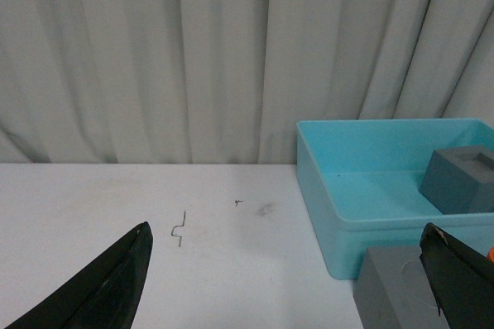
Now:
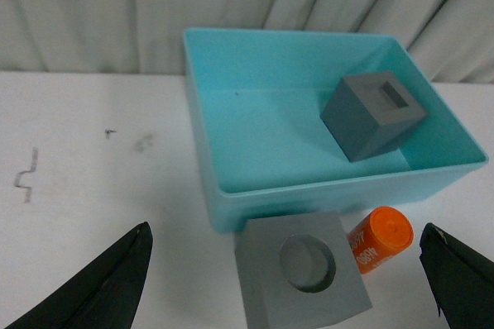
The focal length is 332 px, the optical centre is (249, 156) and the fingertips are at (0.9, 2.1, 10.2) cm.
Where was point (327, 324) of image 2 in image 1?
out of view
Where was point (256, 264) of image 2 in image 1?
[381, 279]
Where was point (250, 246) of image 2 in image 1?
[371, 268]
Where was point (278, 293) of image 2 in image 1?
[406, 303]
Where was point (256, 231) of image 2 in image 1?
[376, 255]
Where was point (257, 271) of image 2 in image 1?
[383, 285]
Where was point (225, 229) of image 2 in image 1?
[342, 275]
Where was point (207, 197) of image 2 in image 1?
[323, 244]
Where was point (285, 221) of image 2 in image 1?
[403, 249]
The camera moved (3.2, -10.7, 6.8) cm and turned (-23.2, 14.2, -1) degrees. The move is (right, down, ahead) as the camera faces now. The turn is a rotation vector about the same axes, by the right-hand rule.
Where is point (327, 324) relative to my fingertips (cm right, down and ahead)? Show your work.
Same point in image 1: out of view, so can't triangulate
Depth by eye ≈ 30.4 cm
Right of the camera = (x - centre x) * depth / focal length = (327 - 249) * 30.4 / 332 = 7.1 cm
Down from the camera = (y - centre y) * depth / focal length = (324 - 156) * 30.4 / 332 = 15.4 cm
Offset = (right, down, depth) - fingertips = (7.1, 15.4, 30.4) - (0.9, 2.1, 10.2) = (6.2, 13.3, 20.2) cm
Between the fingers? no
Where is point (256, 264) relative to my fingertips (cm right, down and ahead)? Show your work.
Same point in image 1: (381, 279)
Lens distortion: small
With the camera's turn undone = (381, 279) rotated by (23.2, -14.2, 1) degrees = (286, 137)
Parallax in y = 137 - 264 = -127 px
Pixels from centre = 137 - 156 = -19 px
Depth = (focal length * move down - pixels from centre * move ahead) / parallax = (332 * (-10.7) - (-19) * 6.8) / (-127) = (-3552.4 - (-129.2)) / (-127) = -3423.2 / (-127) = 27.0 cm
Right of the camera = (x - centre x) * depth / focal length = (256 - 249) * 27.0 / 332 = 0.6 cm
Down from the camera = (y - centre y) * depth / focal length = (264 - 156) * 27.0 / 332 = 8.8 cm
Offset = (right, down, depth) - fingertips = (0.6, 8.8, 27.0) - (0.9, 2.1, 10.2) = (-0.3, 6.7, 16.8) cm
Between the fingers? no
